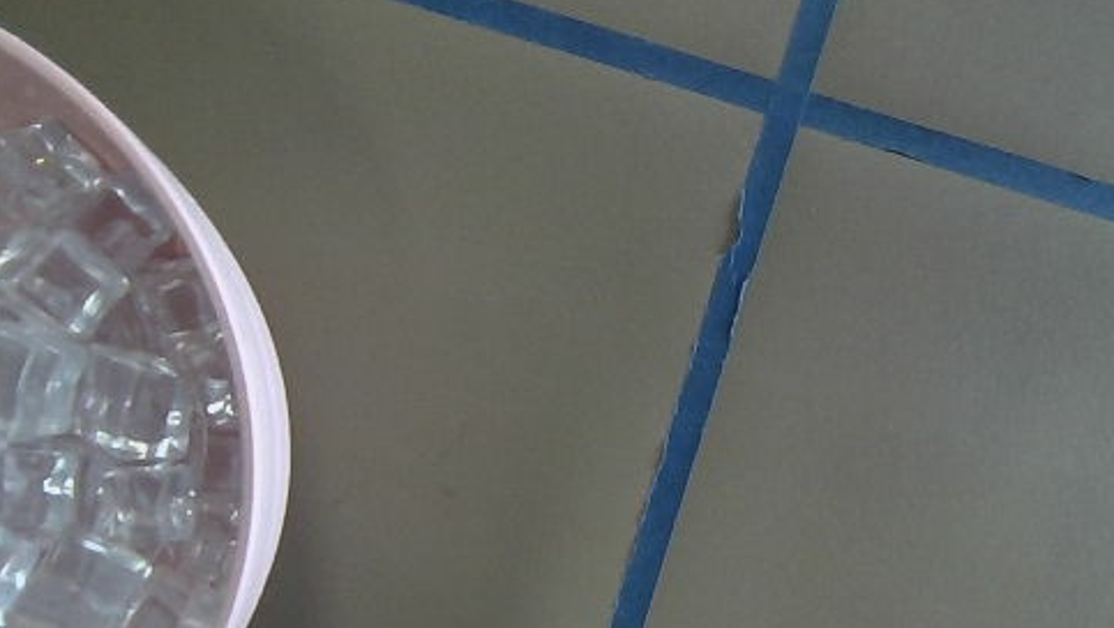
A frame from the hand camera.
Query: Does the width of the ice at (56,280) exceed 1.7 cm?
Result: yes
